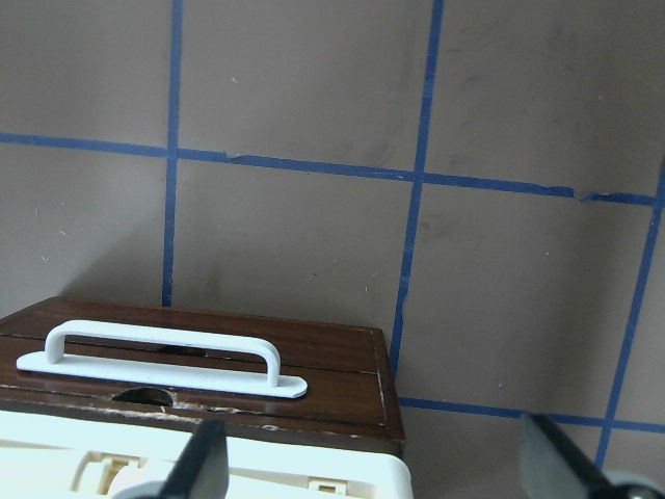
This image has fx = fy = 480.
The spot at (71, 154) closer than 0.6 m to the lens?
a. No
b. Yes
b. Yes
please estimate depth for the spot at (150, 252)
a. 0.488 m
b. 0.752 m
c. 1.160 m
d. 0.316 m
a. 0.488 m
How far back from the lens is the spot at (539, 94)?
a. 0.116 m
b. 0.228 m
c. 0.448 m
c. 0.448 m
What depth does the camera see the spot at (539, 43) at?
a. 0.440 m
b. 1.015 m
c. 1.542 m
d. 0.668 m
a. 0.440 m
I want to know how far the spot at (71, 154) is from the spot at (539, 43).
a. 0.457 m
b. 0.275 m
a. 0.457 m
